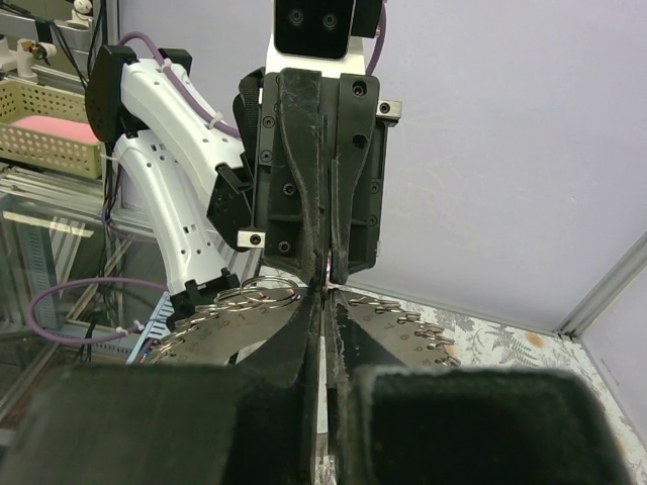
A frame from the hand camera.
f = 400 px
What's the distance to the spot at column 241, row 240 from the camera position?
22.2 centimeters.
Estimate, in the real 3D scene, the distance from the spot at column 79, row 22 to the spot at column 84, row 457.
74.2 centimeters.
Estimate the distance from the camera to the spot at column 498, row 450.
3.0 centimeters.
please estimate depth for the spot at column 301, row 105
19.0 centimeters.
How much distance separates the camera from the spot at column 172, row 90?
39.4 centimeters.
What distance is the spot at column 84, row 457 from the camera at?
3.0 centimeters.
